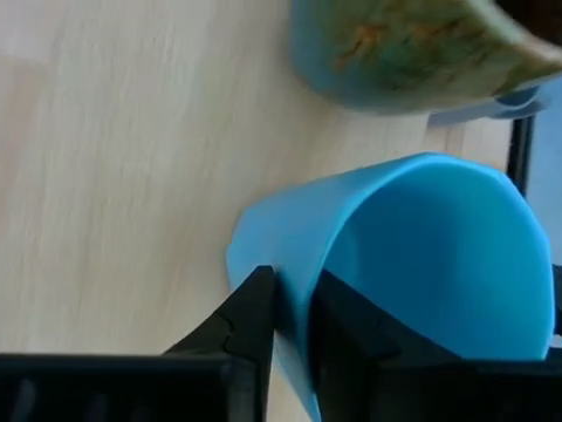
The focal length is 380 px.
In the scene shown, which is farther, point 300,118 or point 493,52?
point 300,118

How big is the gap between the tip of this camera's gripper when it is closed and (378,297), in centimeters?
7.2

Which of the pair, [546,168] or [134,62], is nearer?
[134,62]

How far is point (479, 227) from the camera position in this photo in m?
0.133

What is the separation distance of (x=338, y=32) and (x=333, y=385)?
0.113 metres

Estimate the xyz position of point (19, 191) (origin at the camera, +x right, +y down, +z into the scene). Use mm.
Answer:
(-110, -8, 151)

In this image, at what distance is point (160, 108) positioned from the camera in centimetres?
17.1

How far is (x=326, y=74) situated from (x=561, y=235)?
1.837m

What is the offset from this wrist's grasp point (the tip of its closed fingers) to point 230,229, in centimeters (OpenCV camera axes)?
(-2.7, -1.1, 7.4)

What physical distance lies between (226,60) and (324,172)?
0.075 meters

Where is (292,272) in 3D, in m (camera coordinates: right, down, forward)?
(0.003, 0.015, 0.096)

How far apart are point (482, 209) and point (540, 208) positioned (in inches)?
68.28

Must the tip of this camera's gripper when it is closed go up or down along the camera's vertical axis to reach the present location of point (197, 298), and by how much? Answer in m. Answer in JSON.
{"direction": "down", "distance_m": 0.021}

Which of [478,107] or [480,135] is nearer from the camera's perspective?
[478,107]

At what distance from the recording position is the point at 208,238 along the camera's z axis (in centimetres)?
18.0

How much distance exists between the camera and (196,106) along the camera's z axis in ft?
0.582

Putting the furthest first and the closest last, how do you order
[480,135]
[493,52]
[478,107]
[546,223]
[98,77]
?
1. [546,223]
2. [480,135]
3. [478,107]
4. [98,77]
5. [493,52]

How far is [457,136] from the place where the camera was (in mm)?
426

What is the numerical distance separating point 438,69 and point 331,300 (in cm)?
8.0

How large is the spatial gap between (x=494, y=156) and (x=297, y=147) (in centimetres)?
34.4

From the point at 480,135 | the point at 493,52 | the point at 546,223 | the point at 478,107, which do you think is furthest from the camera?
the point at 546,223

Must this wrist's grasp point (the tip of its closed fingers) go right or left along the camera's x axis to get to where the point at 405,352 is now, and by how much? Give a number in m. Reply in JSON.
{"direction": "right", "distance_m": 0.017}

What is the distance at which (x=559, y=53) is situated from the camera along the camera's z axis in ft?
0.335

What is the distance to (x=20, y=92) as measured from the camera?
15.1 centimetres

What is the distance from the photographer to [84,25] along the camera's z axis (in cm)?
15.9

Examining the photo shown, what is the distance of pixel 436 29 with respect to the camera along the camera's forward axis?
0.342 feet

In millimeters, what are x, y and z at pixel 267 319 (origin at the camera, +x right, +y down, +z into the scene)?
(-3, 20, 71)
